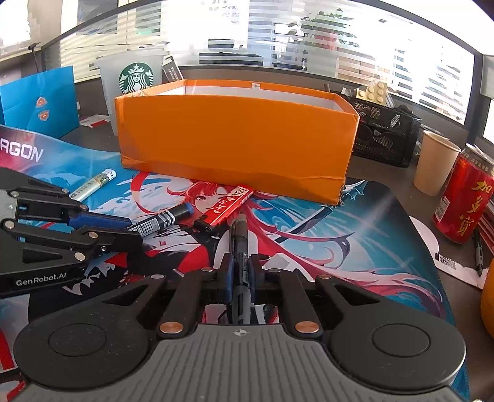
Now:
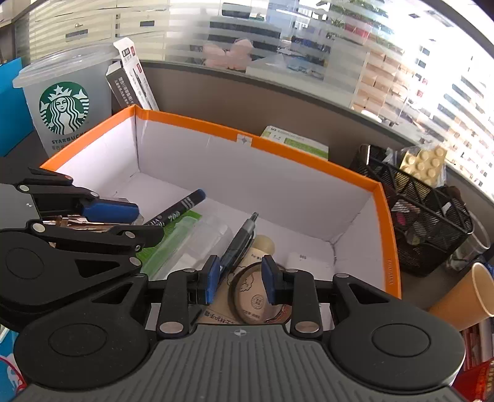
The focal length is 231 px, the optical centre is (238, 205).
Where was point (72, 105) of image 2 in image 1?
[143, 79]
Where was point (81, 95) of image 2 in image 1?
[149, 73]
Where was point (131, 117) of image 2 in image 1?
[183, 86]
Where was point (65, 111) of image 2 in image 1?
[138, 82]
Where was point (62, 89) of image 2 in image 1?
[138, 67]
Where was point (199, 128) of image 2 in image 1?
[228, 84]
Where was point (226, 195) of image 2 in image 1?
hidden
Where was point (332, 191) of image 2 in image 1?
[310, 104]
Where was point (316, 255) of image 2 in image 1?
hidden
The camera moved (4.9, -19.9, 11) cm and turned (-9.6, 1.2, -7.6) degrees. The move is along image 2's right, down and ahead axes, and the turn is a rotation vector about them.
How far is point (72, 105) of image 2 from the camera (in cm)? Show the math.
Same point in image 1: (143, 79)
Lens distortion: too large to triangulate
Depth by eye ≈ 20.5 cm
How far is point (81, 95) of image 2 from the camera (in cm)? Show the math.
Same point in image 1: (149, 73)
Lens distortion: too large to triangulate
Depth by eye ≈ 20.5 cm
